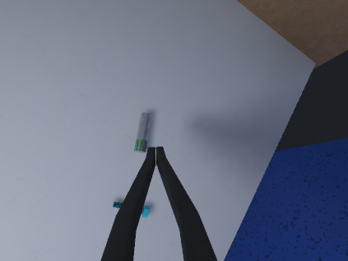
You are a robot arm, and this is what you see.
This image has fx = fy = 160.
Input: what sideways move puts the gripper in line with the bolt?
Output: left: 0.016 m
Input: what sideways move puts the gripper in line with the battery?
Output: left: 0.020 m
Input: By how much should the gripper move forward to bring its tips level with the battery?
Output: about 0.085 m
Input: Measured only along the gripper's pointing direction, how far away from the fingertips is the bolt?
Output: about 0.017 m
